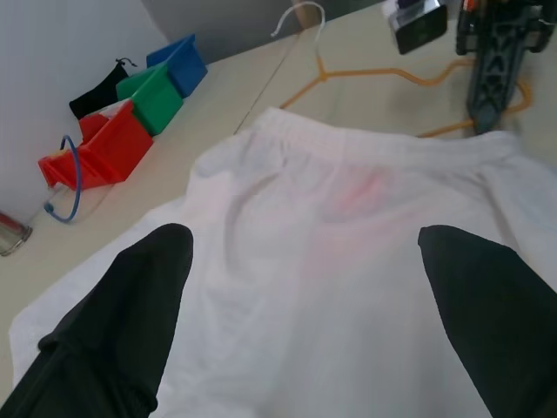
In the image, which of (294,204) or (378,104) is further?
(378,104)

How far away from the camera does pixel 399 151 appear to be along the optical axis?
0.280m

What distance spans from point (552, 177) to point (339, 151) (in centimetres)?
15.2

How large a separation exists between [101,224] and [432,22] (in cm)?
45.2

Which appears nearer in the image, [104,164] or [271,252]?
[271,252]

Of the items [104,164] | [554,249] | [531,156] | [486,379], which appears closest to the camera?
[486,379]

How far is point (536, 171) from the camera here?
0.223 m

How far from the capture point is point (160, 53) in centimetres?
73.8

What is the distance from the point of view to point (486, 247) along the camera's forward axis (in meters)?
0.077

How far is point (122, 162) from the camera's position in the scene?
53.4 centimetres

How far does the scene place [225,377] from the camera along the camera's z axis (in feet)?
0.705

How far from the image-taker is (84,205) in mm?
541

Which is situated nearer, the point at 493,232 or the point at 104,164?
the point at 493,232

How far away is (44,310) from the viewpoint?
374 mm

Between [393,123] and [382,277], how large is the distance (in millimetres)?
179

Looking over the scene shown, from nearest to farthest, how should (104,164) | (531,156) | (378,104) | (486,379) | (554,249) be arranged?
(486,379) < (554,249) < (531,156) < (378,104) < (104,164)

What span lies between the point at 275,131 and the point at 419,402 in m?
0.261

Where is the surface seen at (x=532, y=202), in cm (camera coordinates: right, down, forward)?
(15.7, -0.5, 21.0)

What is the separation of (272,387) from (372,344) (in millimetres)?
63

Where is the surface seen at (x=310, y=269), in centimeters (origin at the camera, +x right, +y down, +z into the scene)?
(2.3, 4.2, 24.3)

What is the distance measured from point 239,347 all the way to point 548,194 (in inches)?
8.57

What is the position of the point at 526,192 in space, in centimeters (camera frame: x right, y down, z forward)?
(15.7, -1.1, 21.5)

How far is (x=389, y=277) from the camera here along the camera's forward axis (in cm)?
21.6
